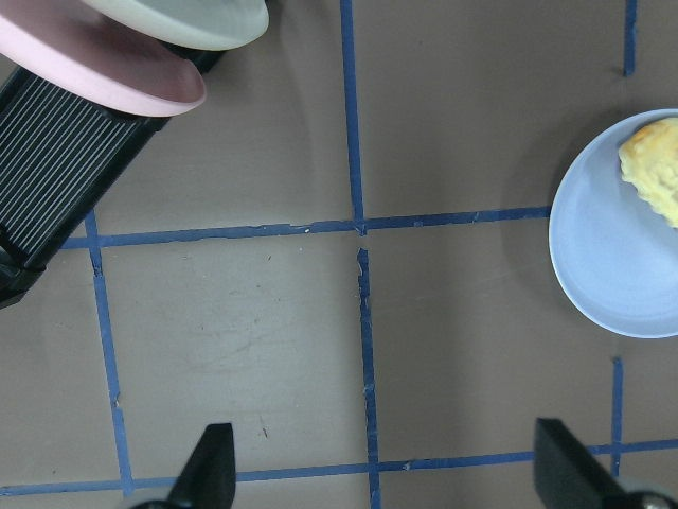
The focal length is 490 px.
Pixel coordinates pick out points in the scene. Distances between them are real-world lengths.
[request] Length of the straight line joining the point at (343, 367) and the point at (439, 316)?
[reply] 4.0 inches or so.
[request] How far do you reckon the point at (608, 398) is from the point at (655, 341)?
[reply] Just about 2.7 inches.
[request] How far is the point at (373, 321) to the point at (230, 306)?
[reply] 5.2 inches or so.
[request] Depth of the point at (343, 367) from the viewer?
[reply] About 18.2 inches from the camera.
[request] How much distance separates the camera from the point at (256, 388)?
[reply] Approximately 18.3 inches.
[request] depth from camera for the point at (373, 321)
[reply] About 18.0 inches from the camera.
